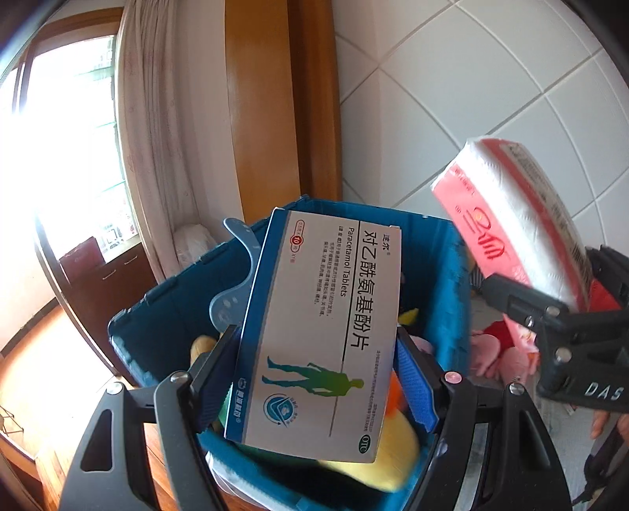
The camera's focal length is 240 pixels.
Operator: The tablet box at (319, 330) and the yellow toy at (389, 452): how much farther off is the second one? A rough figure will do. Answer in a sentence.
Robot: The yellow toy at (389, 452) is 2 cm farther back.
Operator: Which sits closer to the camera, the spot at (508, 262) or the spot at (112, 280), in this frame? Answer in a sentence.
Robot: The spot at (508, 262) sits closer.
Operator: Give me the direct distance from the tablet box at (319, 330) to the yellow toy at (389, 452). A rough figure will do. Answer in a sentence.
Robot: The distance is about 11 cm.
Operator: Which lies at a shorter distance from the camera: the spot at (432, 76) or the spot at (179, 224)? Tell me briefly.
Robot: Going with the spot at (432, 76).
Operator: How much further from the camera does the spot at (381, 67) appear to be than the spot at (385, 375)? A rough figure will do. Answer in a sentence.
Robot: That's about 48 cm.
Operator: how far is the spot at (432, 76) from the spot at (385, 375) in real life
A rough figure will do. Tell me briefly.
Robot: Around 85 cm, point to point.
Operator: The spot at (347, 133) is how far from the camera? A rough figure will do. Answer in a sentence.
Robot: It's roughly 76 cm from the lens.
